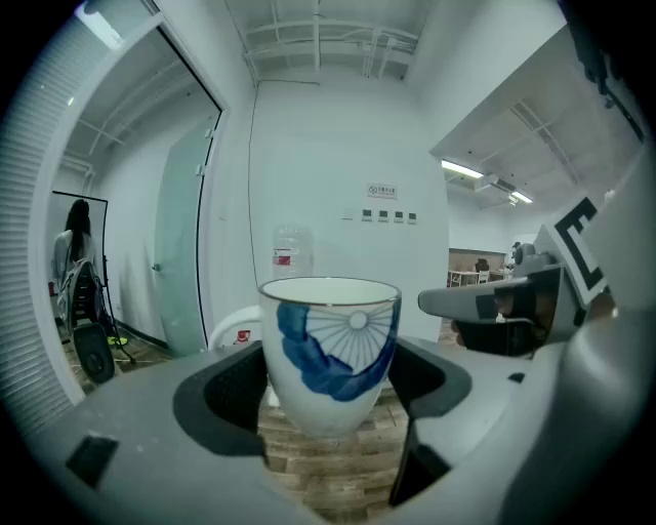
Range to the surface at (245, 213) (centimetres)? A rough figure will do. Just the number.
111

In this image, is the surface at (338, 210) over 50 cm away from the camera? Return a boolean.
true

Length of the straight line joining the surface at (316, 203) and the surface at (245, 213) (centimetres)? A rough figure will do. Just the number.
57

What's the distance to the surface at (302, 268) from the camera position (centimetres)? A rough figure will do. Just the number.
96

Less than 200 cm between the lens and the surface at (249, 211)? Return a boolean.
true

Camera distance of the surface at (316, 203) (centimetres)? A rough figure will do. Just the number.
115

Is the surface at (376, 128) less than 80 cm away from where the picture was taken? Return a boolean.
false

